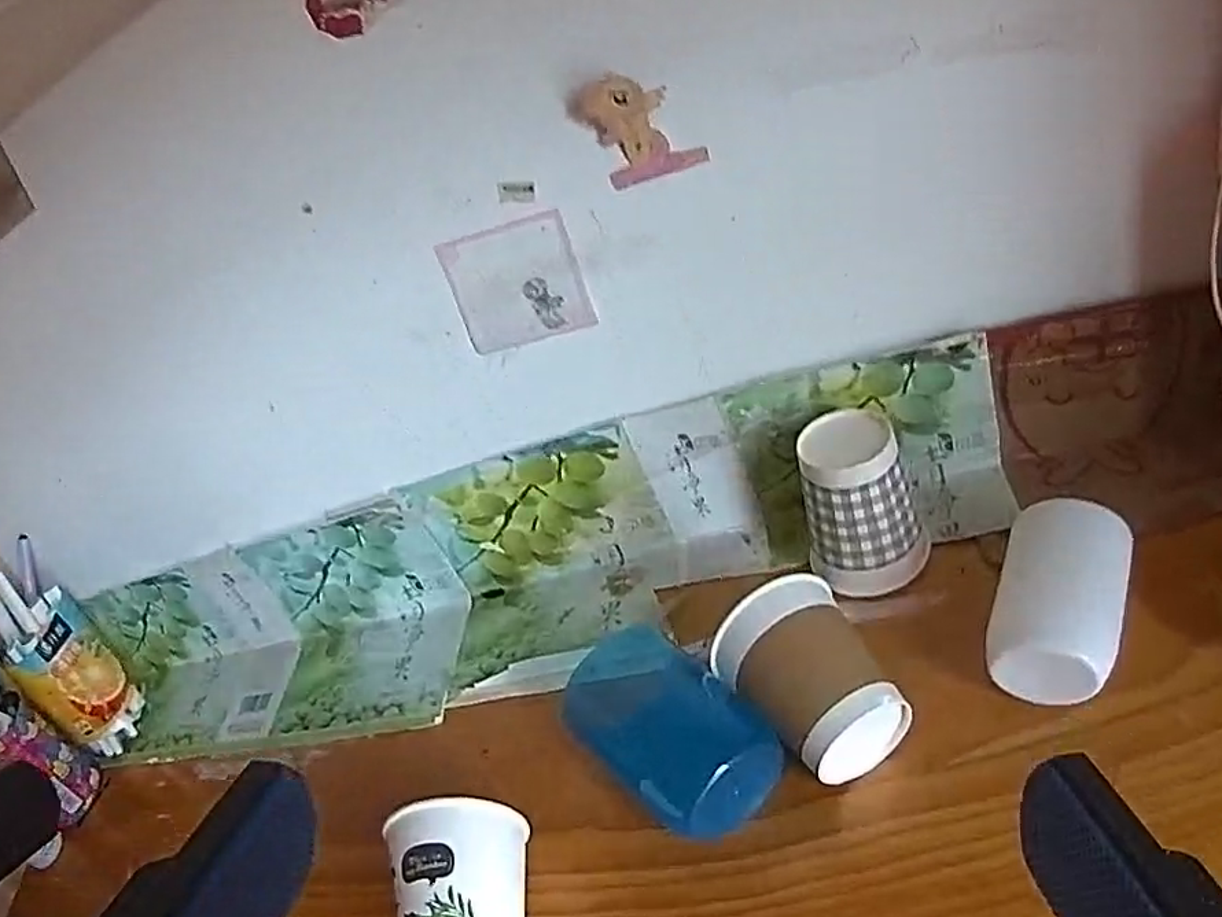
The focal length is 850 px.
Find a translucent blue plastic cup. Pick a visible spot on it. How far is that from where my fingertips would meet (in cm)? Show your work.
Where the fingertips would meet: at (677, 752), depth ≈ 12.9 cm
Translucent blue plastic cup: at (676, 736), depth ≈ 37.4 cm
Forward = object depth − fingertip depth = 37.4 − 12.9 = 24.5 cm
Right of the fingertips ≈ 0.1 cm
Down from the fingertips ≈ 6.1 cm
Distance = √(forward² + right² + down²) = √(24.5² + 0.1² + 6.1²) = 25.2 cm
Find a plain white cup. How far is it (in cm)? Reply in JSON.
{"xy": [1066, 575], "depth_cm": 36.1}
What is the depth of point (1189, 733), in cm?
33.1
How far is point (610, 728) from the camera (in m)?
0.395
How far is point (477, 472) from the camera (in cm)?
51.5
